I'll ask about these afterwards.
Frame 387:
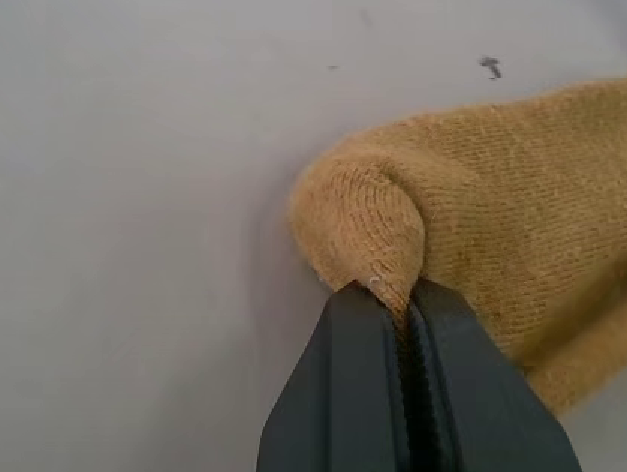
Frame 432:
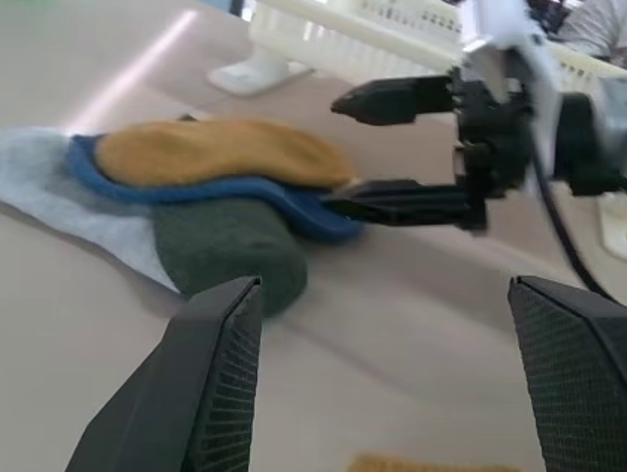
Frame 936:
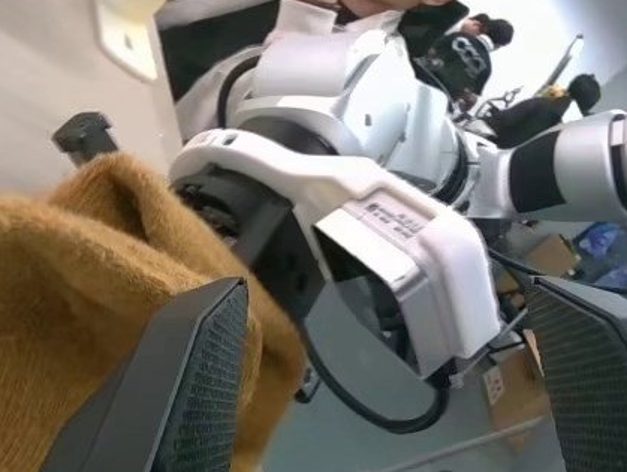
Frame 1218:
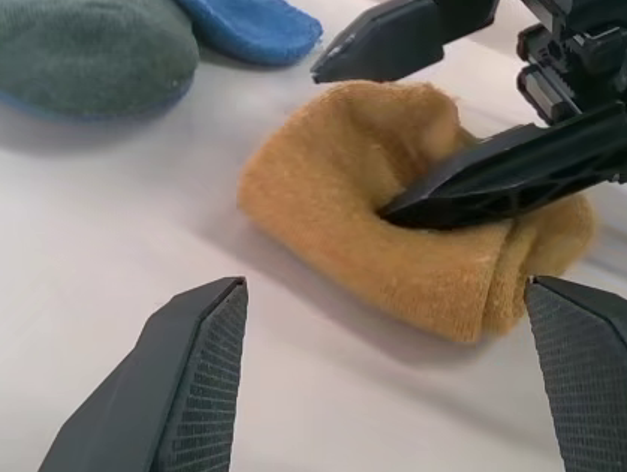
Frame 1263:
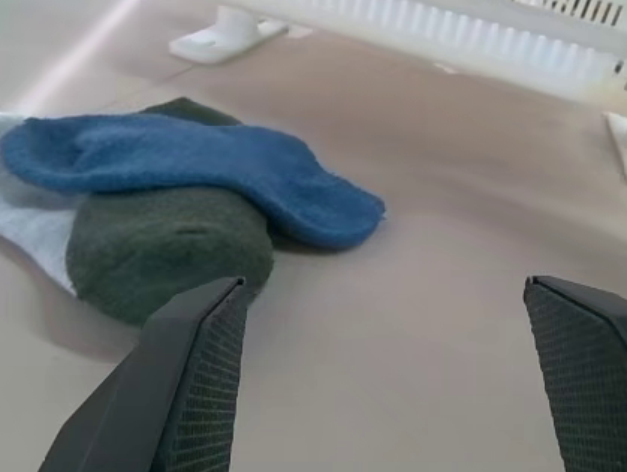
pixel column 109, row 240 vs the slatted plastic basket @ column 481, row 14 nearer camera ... Pixel column 109, row 240.
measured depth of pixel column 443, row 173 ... 14 inches.
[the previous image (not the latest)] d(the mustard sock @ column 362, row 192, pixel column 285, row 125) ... 1 inch.
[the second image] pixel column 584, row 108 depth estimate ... 12 inches.
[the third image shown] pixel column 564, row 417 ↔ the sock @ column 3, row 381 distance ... 4 inches.
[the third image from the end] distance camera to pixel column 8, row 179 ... 9 inches.
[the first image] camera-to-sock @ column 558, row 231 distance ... 5 inches.
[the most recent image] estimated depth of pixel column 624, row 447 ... 3 inches.
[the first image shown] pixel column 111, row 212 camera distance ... 4 inches.
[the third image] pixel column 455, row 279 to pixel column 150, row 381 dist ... 3 inches.
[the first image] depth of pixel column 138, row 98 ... 5 inches.
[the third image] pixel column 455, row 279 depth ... 5 inches.
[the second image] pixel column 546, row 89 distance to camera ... 11 inches.
